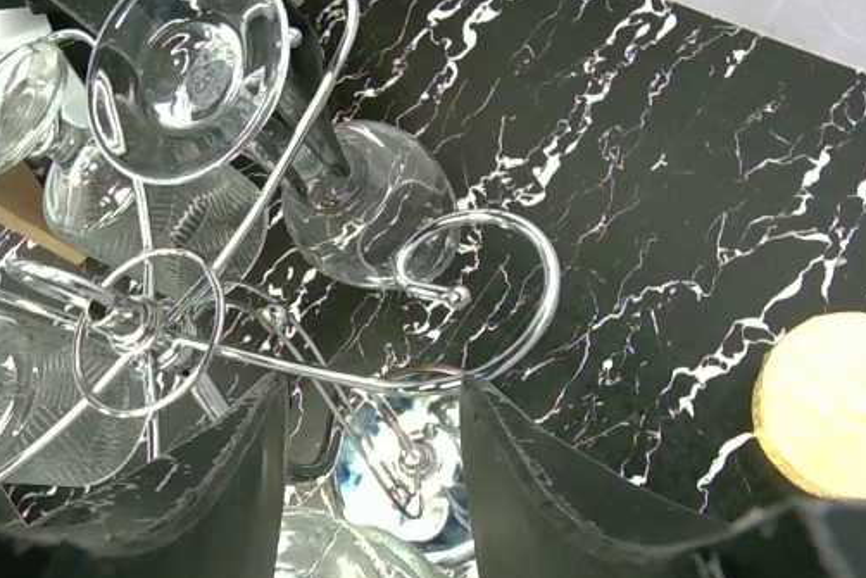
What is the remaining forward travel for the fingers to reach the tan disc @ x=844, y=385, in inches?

5.2 inches

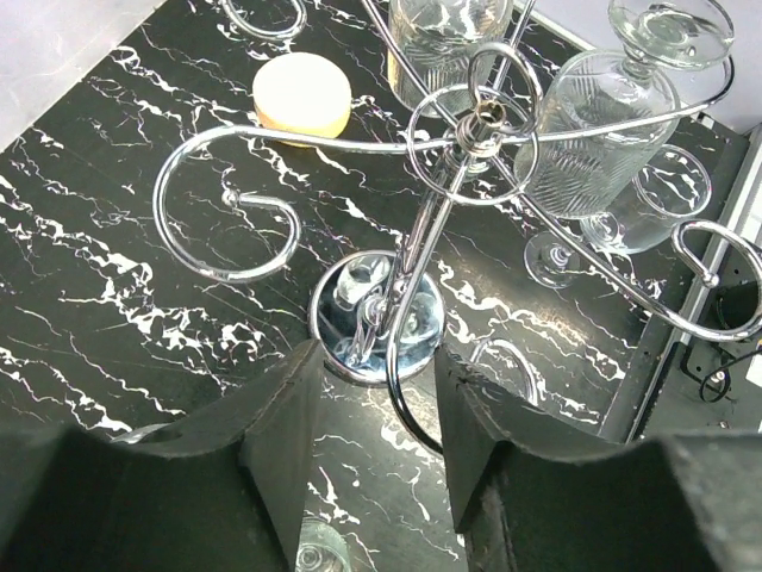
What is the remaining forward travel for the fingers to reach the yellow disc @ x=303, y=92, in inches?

16.6 inches

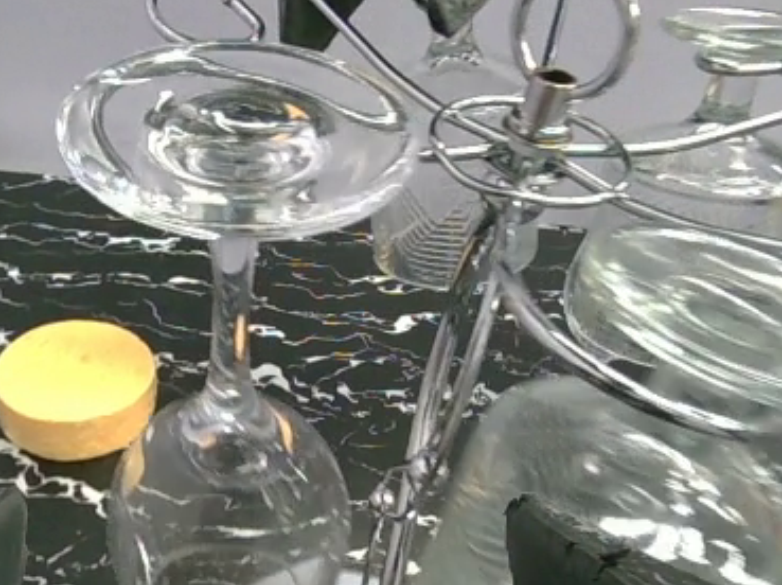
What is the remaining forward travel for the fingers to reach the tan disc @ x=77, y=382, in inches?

11.2 inches

